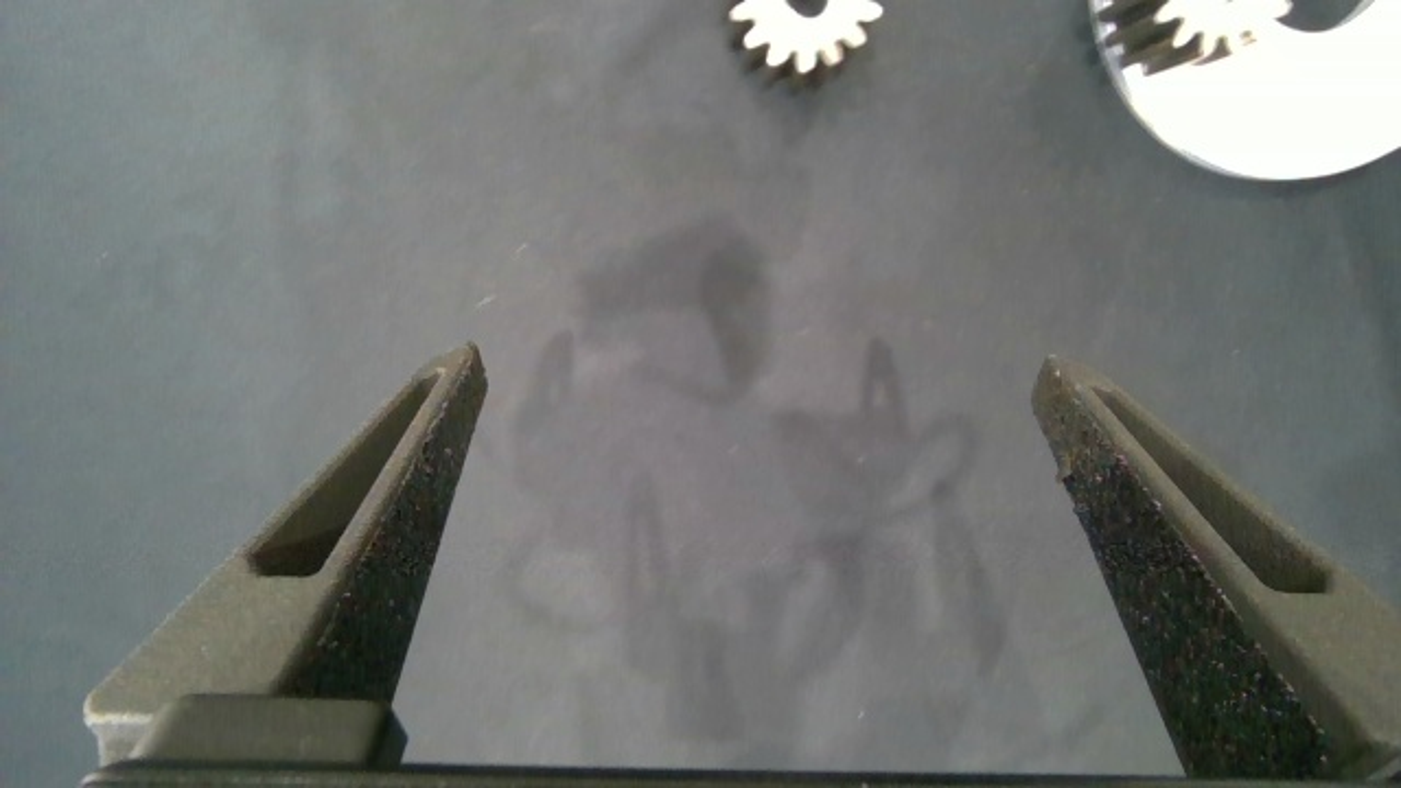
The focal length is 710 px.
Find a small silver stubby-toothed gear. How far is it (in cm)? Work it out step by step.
Pixel: (804, 40)
Opposite edges: (745, 37), (865, 37)
Span in pixels = 865 - 745 = 120 px
Actual span: about 3.4 cm
Distance from the camera = focal length * actual span / span in pixels = 710 * 3.4 / 120 = 20.1 cm
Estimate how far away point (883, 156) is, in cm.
22.8
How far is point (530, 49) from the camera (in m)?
0.216
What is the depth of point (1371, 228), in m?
0.242
